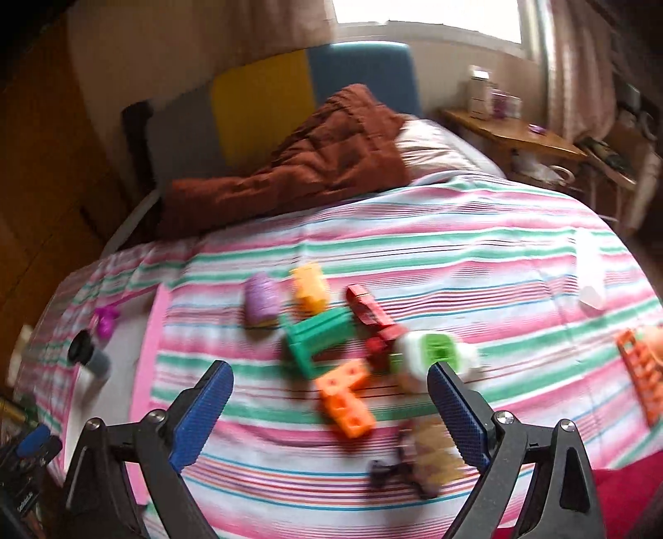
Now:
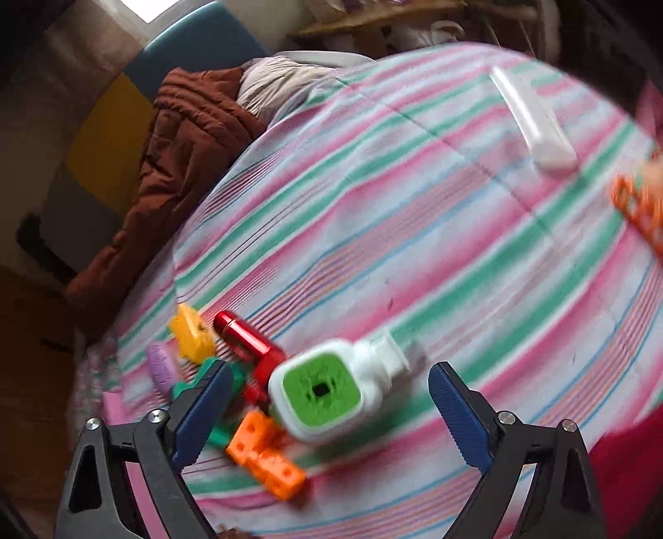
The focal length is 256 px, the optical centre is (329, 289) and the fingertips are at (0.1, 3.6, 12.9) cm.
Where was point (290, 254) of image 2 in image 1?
[415, 277]
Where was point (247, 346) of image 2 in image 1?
[375, 315]
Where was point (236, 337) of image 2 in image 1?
[367, 306]
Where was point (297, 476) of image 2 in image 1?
[362, 426]
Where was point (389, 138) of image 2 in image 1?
[501, 242]
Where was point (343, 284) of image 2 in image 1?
[448, 312]
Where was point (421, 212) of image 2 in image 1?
[505, 295]
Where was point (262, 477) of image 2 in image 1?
[338, 414]
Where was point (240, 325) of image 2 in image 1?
[373, 299]
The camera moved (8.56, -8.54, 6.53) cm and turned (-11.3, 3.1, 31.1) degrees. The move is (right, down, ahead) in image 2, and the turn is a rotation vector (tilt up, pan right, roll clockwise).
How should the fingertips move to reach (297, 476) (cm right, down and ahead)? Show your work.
Same point in image 1: (362, 426)
Lens distortion: too large to triangulate
Depth ≈ 13.5 cm
Right of the camera ≈ -2.2 cm
Down from the camera ≈ 12.4 cm
Offset = (right, down, depth) - fingertips = (-2.2, 12.4, 13.5) - (0.1, 3.6, 12.9) = (-2.3, 8.8, 0.6) cm
Between the fingers? no
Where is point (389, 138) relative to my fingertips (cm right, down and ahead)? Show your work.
Same point in image 1: (501, 242)
Lens distortion: too large to triangulate
Depth ≈ 21.7 cm
Right of the camera ≈ 5.9 cm
Down from the camera ≈ -15.0 cm
Offset = (right, down, depth) - fingertips = (5.9, -15.0, 21.7) - (0.1, 3.6, 12.9) = (5.8, -18.6, 8.8) cm
Between the fingers? no
